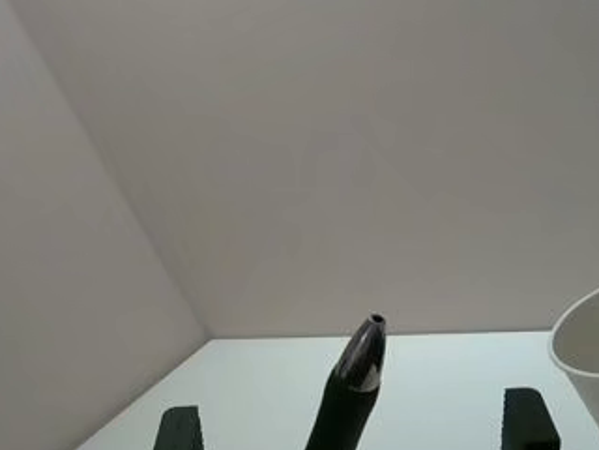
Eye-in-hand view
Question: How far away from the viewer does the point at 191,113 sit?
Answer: 29.5 inches

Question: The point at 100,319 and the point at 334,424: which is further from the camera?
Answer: the point at 100,319

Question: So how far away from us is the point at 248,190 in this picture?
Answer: 29.9 inches

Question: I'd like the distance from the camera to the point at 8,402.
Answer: 31.4 inches

